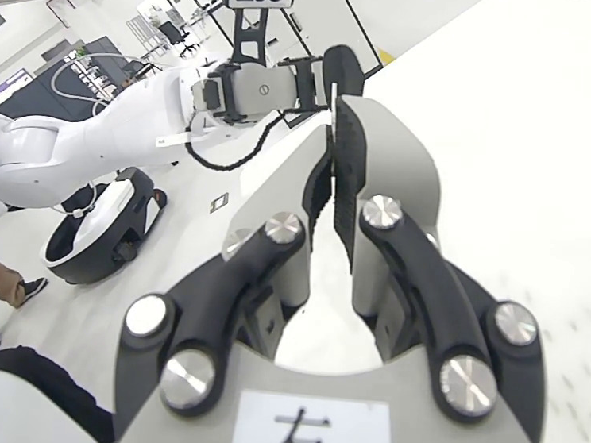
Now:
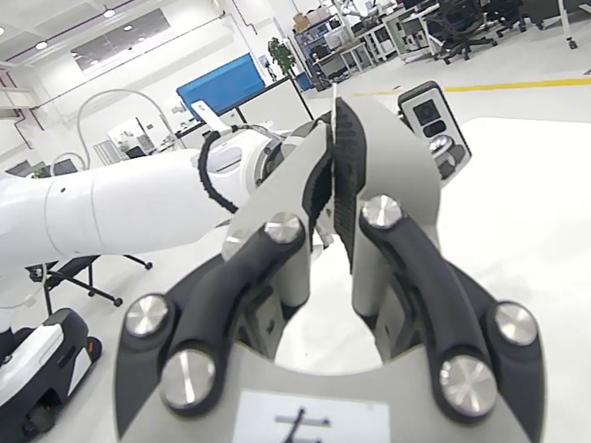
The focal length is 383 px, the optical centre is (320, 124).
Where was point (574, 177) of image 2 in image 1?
[569, 54]
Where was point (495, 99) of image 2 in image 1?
out of view
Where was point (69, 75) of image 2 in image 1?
out of view
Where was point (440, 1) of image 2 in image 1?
out of view
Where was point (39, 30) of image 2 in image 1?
out of view
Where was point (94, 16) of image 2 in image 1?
out of view
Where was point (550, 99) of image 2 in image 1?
out of view
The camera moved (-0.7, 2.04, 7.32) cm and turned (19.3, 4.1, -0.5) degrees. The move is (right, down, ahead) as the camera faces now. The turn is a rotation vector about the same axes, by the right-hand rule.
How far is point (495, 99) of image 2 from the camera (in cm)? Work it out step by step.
Same point in image 1: out of view, so can't triangulate
Estimated depth ~ 282.4 cm
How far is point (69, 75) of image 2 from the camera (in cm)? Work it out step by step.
Same point in image 1: out of view, so can't triangulate
Estimated depth ~ 639.5 cm
